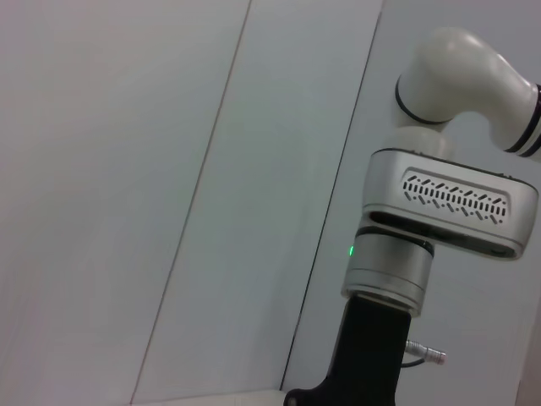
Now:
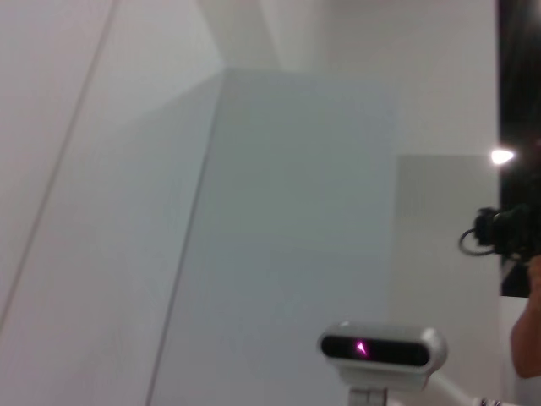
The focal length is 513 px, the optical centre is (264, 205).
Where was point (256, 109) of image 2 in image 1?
out of view
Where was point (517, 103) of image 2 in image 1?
out of view
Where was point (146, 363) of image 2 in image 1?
[317, 205]
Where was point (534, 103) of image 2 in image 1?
out of view
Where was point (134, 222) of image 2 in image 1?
[310, 76]
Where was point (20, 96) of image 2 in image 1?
out of view
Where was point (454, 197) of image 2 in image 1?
out of view
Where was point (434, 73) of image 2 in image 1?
out of view
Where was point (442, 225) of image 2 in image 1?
out of view
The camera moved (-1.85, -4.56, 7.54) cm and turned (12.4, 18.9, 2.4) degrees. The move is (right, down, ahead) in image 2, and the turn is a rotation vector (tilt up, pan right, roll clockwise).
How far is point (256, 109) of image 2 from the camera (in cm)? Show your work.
Same point in image 1: out of view, so can't triangulate
Depth ~ 100.8 cm
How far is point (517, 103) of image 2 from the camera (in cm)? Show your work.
Same point in image 1: out of view, so can't triangulate
Depth ~ 377.9 cm
